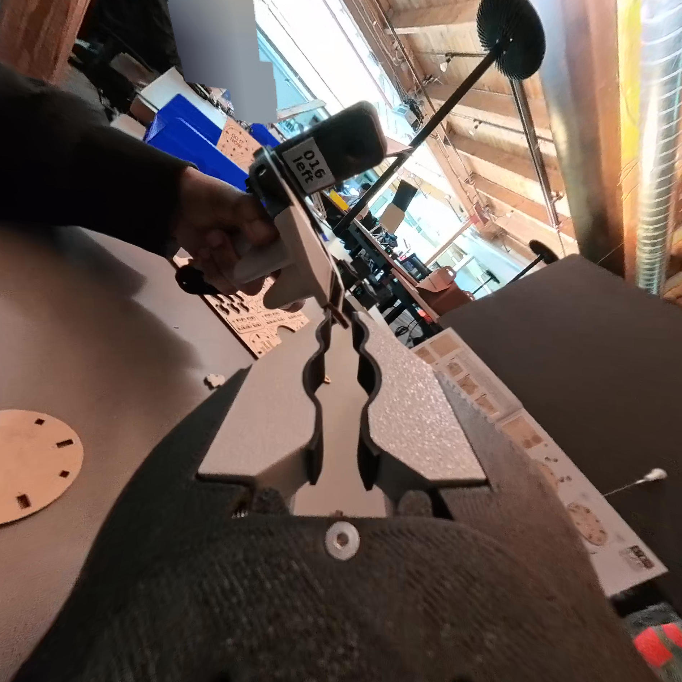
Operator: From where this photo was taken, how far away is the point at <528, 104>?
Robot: approximately 3.714 m
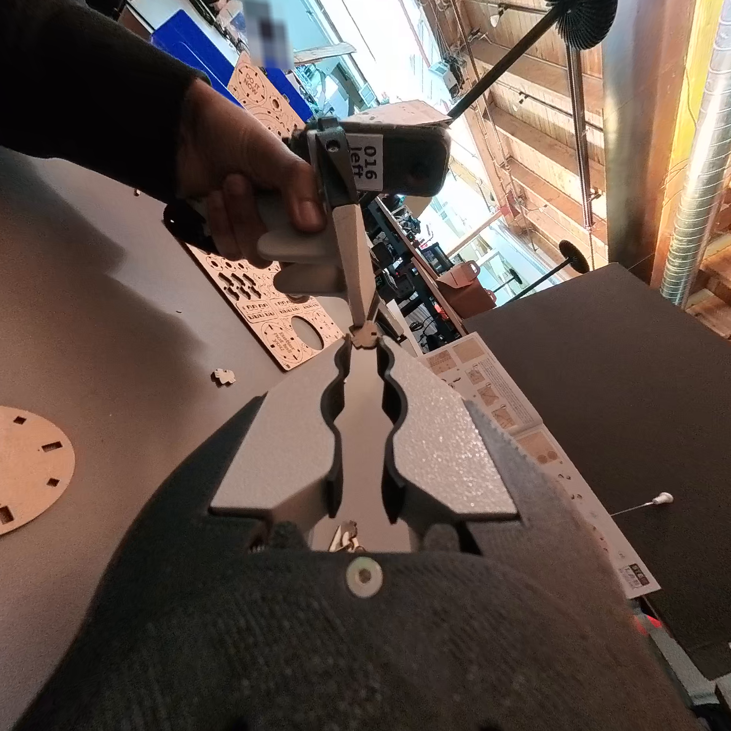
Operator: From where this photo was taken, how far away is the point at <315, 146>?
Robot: approximately 0.185 m
